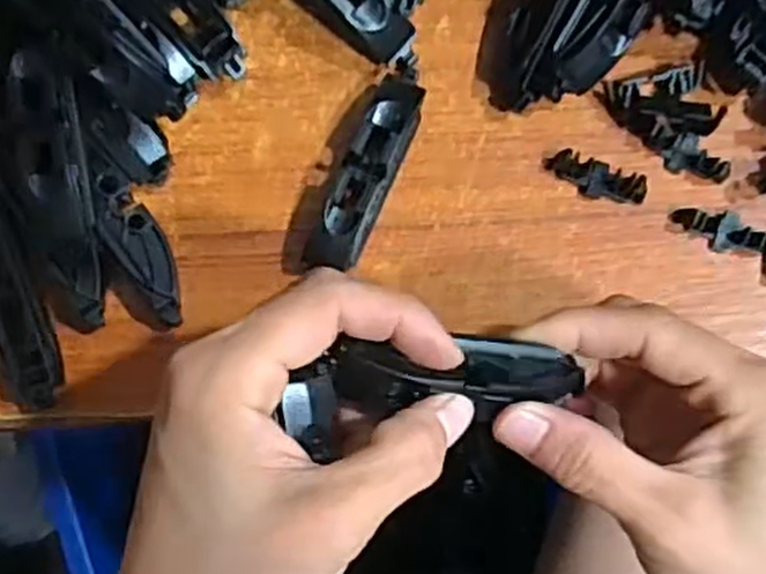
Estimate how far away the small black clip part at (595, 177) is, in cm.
30.4
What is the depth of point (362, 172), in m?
0.288
